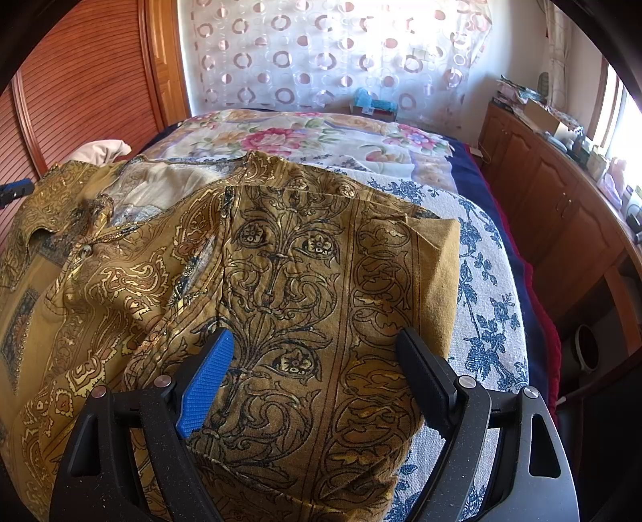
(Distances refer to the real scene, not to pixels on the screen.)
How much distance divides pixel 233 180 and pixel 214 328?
0.451 feet

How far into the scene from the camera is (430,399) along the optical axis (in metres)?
0.070

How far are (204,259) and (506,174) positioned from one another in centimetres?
175.8

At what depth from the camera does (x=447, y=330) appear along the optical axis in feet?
0.340

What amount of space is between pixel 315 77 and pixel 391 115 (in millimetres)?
630

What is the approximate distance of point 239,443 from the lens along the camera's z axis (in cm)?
8.2

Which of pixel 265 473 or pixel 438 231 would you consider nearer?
pixel 265 473

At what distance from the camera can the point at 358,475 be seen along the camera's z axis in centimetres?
7.0

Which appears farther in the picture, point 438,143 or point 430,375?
point 438,143

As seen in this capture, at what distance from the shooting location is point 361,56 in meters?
1.251

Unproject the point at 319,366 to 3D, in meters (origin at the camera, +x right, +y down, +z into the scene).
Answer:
(0.002, 0.047, 0.107)

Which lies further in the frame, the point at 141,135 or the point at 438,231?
the point at 141,135

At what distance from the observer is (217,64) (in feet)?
4.521

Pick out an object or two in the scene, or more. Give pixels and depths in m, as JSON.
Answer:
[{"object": "floral bedspread", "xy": [289, 137], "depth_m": 0.912}]

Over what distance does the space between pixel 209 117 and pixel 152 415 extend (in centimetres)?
139.6

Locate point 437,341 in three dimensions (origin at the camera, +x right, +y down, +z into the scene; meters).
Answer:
(0.057, 0.035, 0.101)

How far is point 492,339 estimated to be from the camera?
11.3 cm

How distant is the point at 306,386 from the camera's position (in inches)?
3.99
